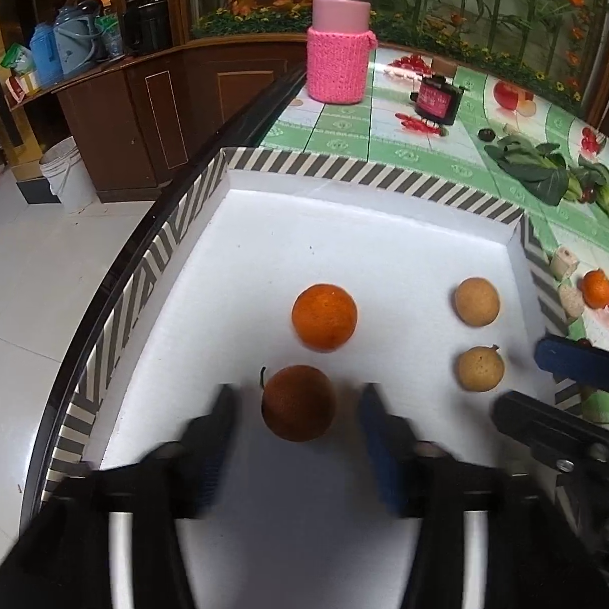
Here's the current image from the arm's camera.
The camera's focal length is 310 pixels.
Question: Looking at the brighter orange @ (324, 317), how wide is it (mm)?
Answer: Probably around 31 millimetres.

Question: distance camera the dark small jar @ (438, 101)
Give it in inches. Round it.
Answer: It's about 11 inches away.

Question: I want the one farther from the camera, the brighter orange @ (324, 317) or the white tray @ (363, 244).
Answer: My answer is the white tray.

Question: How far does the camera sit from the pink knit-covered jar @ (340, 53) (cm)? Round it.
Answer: Roughly 26 centimetres.

